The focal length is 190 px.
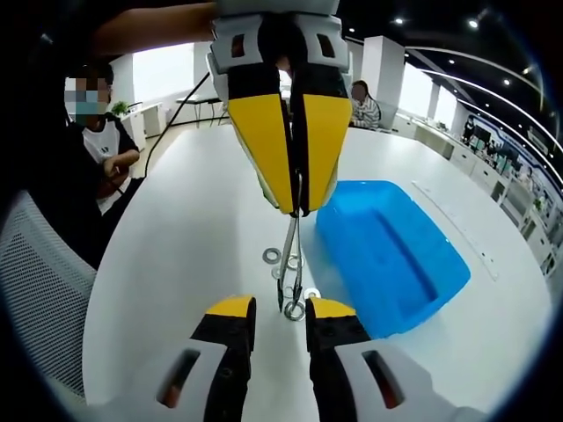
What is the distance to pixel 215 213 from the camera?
0.231 meters

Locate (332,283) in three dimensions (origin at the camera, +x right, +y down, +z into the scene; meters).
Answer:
(0.048, 0.065, 0.164)

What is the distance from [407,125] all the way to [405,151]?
270.7 cm

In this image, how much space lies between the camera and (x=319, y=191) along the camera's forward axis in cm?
6.7

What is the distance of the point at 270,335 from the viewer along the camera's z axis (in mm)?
124

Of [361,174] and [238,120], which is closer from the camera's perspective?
[238,120]

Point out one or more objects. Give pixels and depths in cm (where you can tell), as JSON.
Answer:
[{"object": "seated person", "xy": [97, 141]}, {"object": "washer", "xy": [294, 309], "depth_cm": 14.2}]

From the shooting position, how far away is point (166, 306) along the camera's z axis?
130 mm

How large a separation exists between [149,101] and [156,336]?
4.829 meters

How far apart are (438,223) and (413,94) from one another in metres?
5.182

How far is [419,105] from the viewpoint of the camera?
326.0cm

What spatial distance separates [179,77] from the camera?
9.062ft

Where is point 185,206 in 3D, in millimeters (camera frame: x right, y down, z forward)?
(-137, -13, 238)

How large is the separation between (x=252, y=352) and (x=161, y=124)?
4.325 meters

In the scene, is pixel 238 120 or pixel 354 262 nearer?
pixel 238 120

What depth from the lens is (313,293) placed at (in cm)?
15.6

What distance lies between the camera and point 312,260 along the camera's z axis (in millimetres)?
185

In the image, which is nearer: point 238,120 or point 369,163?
point 238,120
